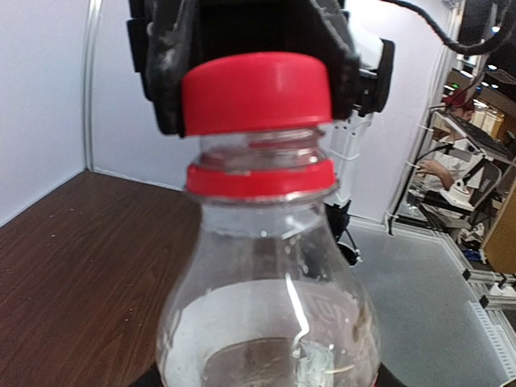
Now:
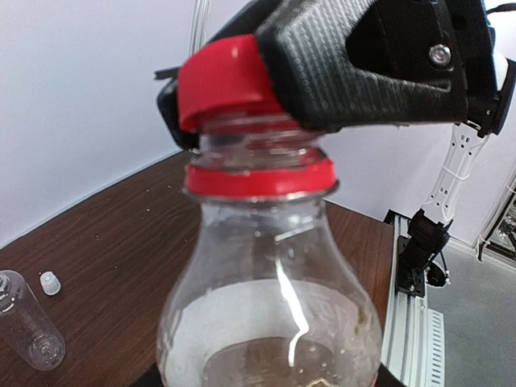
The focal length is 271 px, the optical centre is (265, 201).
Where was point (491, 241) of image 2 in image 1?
[399, 215]
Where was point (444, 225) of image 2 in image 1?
[340, 206]
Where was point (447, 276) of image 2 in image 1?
[357, 254]
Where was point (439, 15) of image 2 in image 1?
moved
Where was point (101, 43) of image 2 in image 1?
out of view
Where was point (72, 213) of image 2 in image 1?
out of view
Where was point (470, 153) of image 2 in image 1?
[353, 133]
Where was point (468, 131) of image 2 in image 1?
[352, 113]
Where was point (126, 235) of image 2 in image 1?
[35, 264]
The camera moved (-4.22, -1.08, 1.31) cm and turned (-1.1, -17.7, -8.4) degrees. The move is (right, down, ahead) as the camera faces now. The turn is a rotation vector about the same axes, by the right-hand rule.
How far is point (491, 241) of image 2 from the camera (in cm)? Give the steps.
Match in image 1: (399, 215)
Lens distortion: too large to triangulate
Depth ≈ 70.3 cm
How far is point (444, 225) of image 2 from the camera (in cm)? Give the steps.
Match in image 1: (340, 206)
Lens distortion: too large to triangulate
Depth ≈ 43.1 cm
